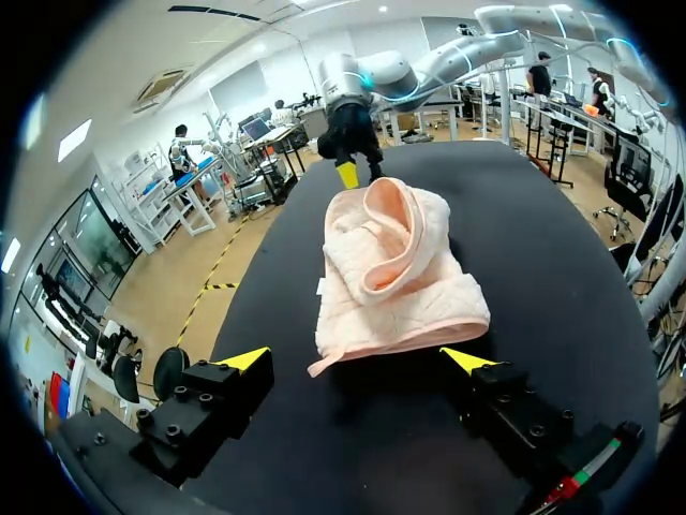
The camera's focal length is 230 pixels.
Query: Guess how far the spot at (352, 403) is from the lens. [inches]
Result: ~7.9 inches.
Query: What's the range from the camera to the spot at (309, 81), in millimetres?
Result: ~3315 millimetres.
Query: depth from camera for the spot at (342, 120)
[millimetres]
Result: ~334 millimetres.
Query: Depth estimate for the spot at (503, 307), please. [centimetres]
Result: ~22.5 centimetres.
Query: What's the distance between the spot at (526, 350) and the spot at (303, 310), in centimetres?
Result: ~28.4 centimetres.
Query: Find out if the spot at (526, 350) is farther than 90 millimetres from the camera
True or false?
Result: True.
